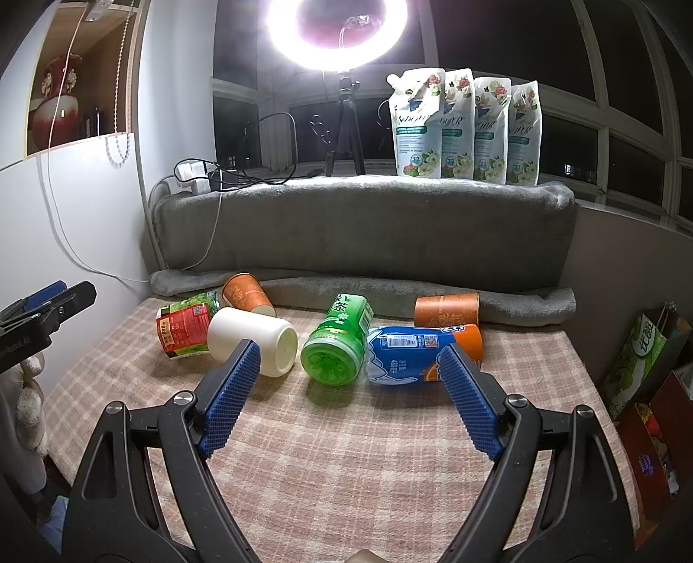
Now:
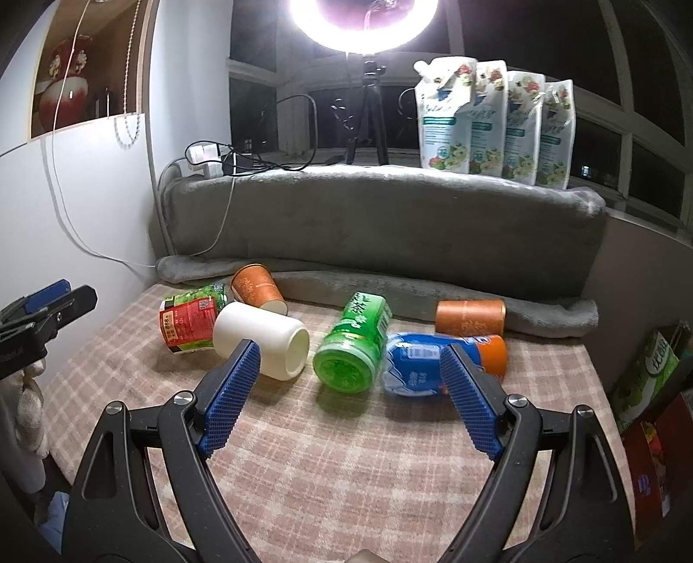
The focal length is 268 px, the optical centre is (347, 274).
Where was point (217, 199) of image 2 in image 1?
[205, 214]
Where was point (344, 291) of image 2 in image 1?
[328, 295]
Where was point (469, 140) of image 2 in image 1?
[440, 147]
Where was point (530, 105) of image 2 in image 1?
[498, 108]
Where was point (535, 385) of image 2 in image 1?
[516, 370]
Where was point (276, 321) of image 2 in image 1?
[265, 322]
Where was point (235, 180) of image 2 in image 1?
[222, 195]
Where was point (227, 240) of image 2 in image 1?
[217, 253]
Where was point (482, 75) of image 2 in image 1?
[450, 83]
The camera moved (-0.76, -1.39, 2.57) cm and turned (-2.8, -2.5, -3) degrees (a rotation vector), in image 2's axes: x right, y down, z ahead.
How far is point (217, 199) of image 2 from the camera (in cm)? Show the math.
In image 1: (205, 214)
Lens distortion: too large to triangulate
Estimated depth ≈ 43.3 cm
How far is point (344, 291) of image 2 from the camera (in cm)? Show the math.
In image 1: (328, 295)
Lens distortion: small
Corrected for the turn = (328, 295) rotated by (2.8, 2.5, 3) degrees = (339, 281)
Shift in y = 281 - 291 = -10 px
Pixels from centre = 281 - 274 = 7 px
Depth = (focal length * move down - pixels from centre * move ahead) / shift = (268 * (-1.39) - 7 * 2.57) / (-10) = (-372.52 - 17.99) / (-10) = -390.51 / (-10) = 39.1 cm
